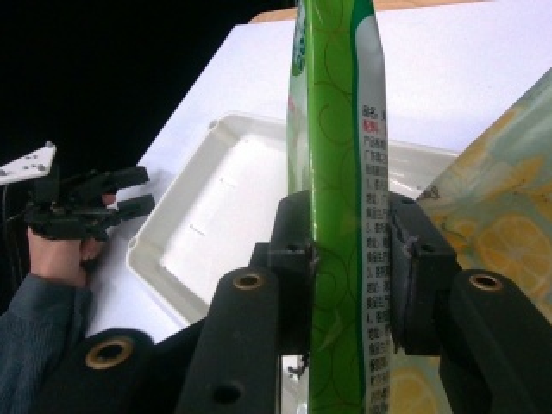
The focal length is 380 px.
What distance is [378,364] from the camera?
0.084 m

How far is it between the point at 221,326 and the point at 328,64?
60 millimetres

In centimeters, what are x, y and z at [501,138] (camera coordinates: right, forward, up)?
(8.4, 13.3, 2.5)

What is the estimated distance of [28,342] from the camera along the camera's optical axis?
41.9 cm

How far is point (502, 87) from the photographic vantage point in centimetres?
28.9

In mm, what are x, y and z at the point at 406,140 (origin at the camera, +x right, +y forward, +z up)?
(115, 322, 59)

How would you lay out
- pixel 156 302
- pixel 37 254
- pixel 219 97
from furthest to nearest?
pixel 219 97 → pixel 37 254 → pixel 156 302

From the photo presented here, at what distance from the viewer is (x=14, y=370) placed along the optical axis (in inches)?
16.23

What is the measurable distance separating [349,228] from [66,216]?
16.96 inches

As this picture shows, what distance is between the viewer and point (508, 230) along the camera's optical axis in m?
0.191

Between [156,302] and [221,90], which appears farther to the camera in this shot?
[221,90]

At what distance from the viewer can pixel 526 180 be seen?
0.449ft

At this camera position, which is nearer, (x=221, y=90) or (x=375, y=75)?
(x=375, y=75)

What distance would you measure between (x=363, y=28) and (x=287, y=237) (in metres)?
0.051

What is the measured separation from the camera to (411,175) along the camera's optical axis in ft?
0.962

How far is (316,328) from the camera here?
8.2 centimetres

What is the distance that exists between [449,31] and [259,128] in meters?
0.216

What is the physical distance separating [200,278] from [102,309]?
0.521ft

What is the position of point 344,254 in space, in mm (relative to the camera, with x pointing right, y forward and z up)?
(15, 83, -11)

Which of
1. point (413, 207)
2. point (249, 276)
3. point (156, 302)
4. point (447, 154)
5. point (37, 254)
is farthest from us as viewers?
point (37, 254)

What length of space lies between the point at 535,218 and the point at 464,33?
22.5cm

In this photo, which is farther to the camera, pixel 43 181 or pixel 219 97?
pixel 219 97

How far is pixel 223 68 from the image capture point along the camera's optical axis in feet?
1.939
